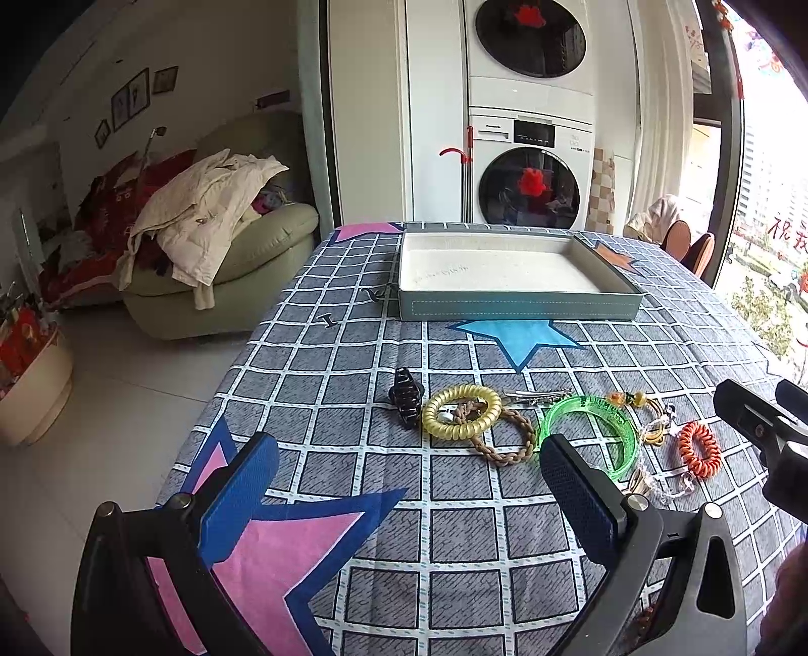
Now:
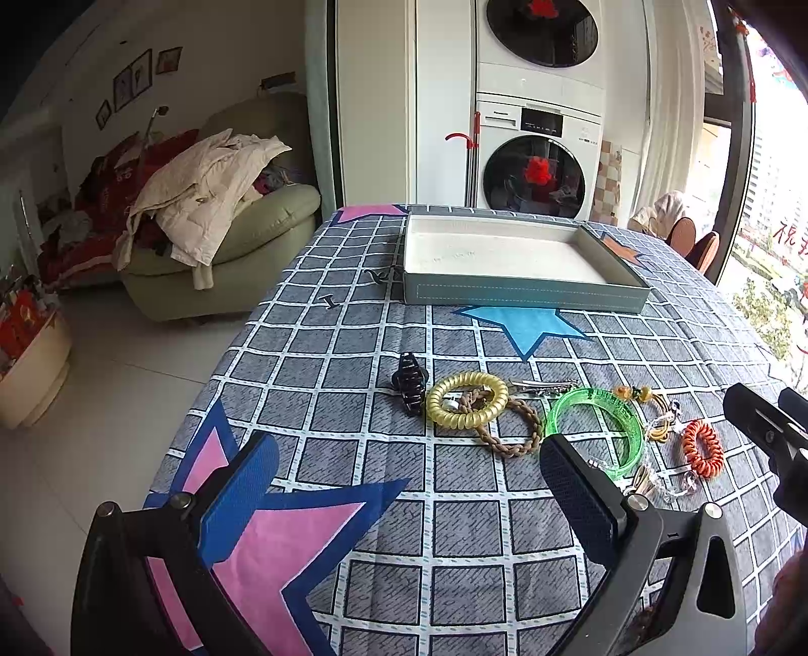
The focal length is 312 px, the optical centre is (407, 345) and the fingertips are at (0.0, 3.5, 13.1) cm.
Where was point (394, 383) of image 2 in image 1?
[391, 398]
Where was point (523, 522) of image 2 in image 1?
[518, 528]
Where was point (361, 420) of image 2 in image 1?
[359, 434]
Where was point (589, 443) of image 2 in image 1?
[583, 450]
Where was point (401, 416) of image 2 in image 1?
[398, 429]
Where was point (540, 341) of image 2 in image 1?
[533, 352]
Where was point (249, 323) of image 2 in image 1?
[251, 343]
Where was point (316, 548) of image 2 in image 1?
[318, 556]
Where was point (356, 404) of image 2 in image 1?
[354, 419]
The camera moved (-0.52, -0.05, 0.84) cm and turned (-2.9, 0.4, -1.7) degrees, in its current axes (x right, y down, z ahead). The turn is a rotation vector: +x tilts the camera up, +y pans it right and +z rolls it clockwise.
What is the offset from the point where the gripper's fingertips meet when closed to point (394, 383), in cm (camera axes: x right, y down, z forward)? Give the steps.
Match in image 1: (391, 398)
Lens distortion: small
Corrected for the turn = (391, 398) rotated by (2.9, -0.4, 1.7) degrees = (388, 381)
Parallax in x = 388 - 394 = -6 px, too small to triangulate
Estimated depth: about 22.6 cm
Right of the camera = (x - centre x) * depth / focal length = (394 - 407) * 22.6 / 312 = -0.9 cm
Down from the camera = (y - centre y) * depth / focal length = (383 - 345) * 22.6 / 312 = 2.8 cm
From the fingertips = (right, down, depth) - fingertips = (-0.9, 2.8, 22.6) - (0.0, 3.5, 13.1) = (-0.9, -0.7, 9.5) cm
Between the fingers? no
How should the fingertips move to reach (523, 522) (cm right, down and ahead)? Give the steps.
Match in image 1: (518, 528)
Lens distortion: too large to triangulate
Estimated depth: about 14.5 cm
Right of the camera: about 6.5 cm
Down from the camera: about 9.9 cm
From the fingertips = (right, down, depth) - fingertips = (6.5, 9.9, 14.5) - (0.0, 3.5, 13.1) = (6.5, 6.4, 1.4) cm
Between the fingers? no
